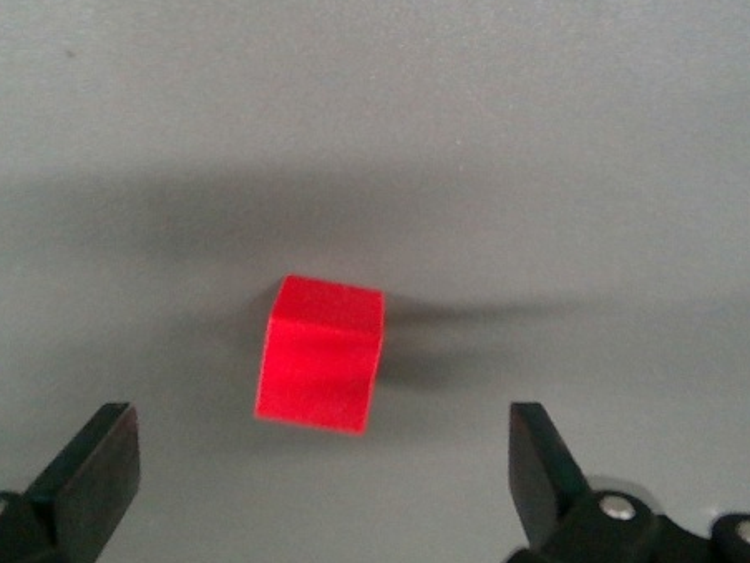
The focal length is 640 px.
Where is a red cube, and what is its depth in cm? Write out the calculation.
Pixel: (319, 354)
Edges: (308, 427), (334, 282)
Size in pixels = √((334 - 308)² + (427 - 282)²) = 147 px
Physical size ≈ 4.9 cm
Distance from the camera = focal length · physical size / size in pixels = 640 · 4.9 / 147 = 21.3 cm
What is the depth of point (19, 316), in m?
0.234
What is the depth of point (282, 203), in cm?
22.1
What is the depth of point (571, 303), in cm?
22.7
